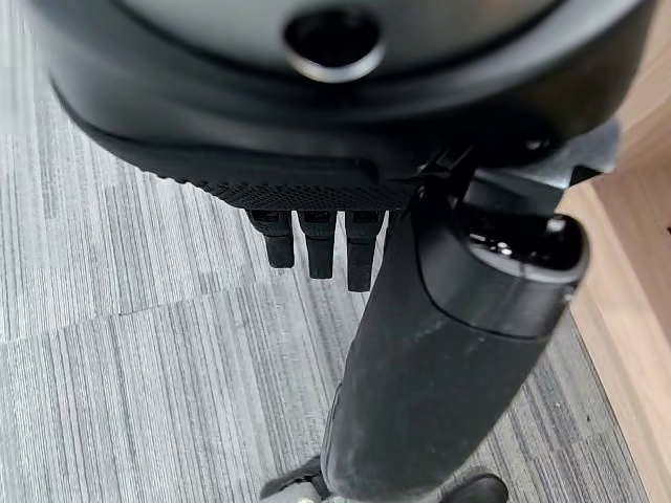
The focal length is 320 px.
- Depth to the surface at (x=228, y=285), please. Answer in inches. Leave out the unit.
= 23.9
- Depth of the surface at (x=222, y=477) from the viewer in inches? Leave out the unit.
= 20.8
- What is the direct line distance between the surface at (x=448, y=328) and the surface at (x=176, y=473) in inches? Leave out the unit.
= 25.5
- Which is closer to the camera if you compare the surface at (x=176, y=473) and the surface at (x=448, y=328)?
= surface at (x=448, y=328)
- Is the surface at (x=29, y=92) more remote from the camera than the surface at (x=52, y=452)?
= Yes
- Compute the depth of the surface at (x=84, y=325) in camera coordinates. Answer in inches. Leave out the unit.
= 22.5
